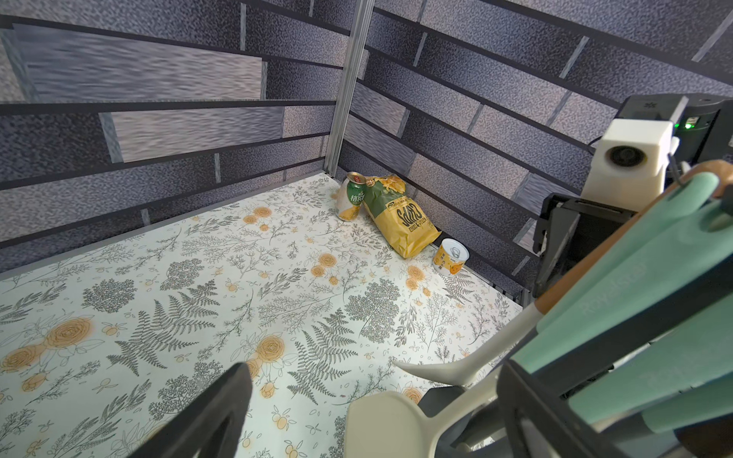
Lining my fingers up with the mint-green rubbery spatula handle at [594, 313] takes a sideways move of 11.0 cm right.
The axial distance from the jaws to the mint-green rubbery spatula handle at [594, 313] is 3.3 cm.
